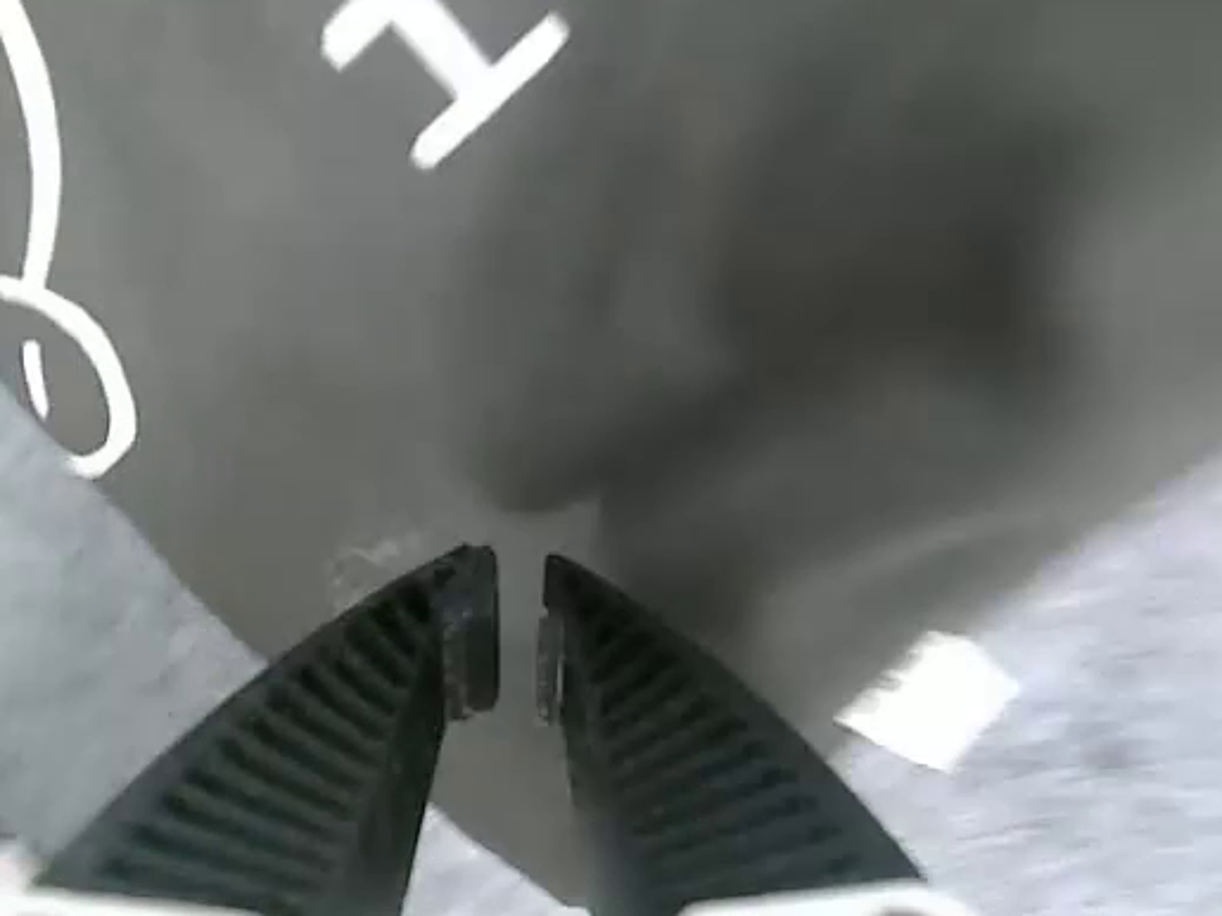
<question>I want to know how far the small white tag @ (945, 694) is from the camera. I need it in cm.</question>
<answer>25</answer>
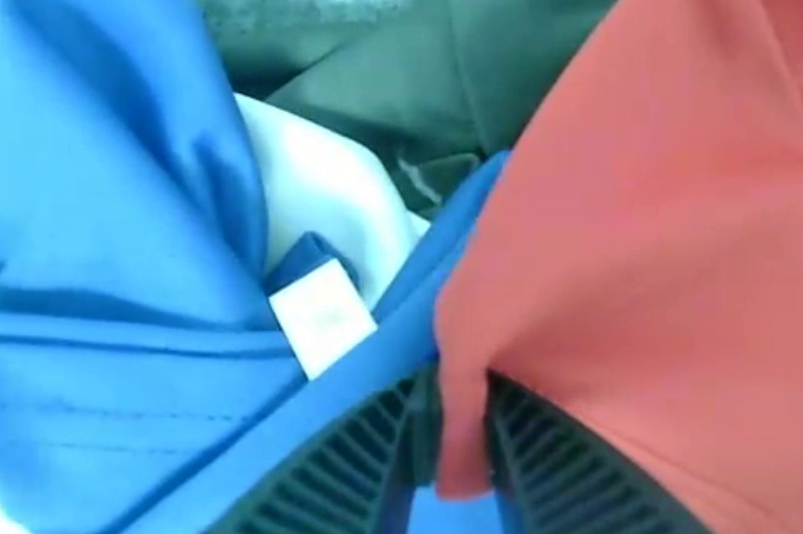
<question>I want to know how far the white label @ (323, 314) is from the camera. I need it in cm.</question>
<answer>13</answer>
